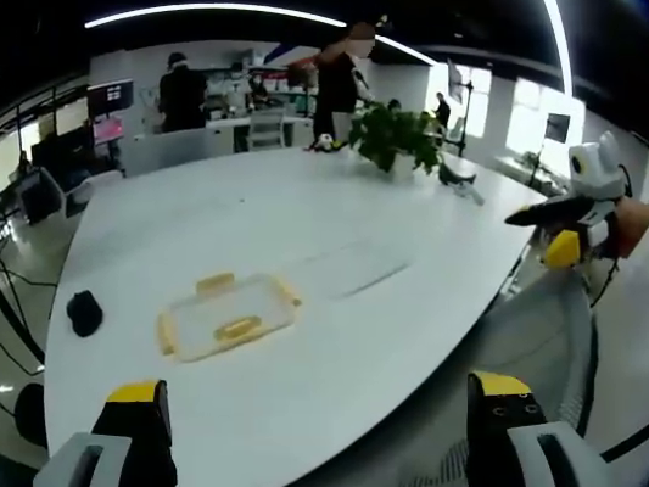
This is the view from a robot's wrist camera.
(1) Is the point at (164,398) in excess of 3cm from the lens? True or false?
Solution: True.
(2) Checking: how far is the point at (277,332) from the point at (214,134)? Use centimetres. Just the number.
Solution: 279.6
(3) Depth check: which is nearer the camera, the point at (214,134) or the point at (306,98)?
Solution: point at (214,134)
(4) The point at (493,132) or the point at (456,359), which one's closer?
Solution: point at (456,359)
